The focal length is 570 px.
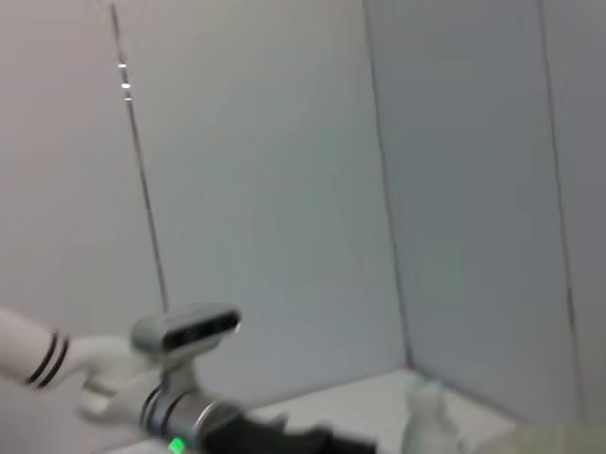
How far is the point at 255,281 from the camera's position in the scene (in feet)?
3.065

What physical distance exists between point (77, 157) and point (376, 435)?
0.576m

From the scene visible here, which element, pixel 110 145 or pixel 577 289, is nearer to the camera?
pixel 577 289

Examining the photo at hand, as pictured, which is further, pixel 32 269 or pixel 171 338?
pixel 32 269

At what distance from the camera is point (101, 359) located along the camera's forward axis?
566mm

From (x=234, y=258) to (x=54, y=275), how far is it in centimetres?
26.3

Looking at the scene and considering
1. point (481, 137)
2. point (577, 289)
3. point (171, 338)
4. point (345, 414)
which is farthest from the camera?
point (345, 414)

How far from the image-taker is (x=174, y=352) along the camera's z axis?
1.611 ft

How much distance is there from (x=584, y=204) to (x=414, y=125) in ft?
1.094

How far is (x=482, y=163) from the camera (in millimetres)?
745

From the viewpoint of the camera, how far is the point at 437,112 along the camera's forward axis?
2.681 feet

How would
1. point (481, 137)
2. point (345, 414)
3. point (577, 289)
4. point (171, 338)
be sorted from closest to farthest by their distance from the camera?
1. point (171, 338)
2. point (577, 289)
3. point (481, 137)
4. point (345, 414)

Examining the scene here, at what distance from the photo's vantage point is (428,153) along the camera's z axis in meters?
0.858

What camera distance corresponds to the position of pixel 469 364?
2.798 feet

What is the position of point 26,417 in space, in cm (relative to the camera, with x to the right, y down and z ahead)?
(-40.4, 27.1, 82.7)

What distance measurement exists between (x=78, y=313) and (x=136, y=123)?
0.295 meters

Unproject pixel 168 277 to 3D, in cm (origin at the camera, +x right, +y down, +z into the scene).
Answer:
(-21.9, 7.6, 88.9)

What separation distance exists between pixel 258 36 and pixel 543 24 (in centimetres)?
44.9

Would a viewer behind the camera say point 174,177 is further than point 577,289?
Yes

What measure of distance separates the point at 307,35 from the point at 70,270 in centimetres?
51.8

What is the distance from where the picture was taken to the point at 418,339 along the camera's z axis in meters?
0.982

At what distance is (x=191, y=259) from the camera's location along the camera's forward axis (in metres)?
0.899

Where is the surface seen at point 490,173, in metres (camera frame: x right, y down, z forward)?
(0.230, -0.070, 0.734)
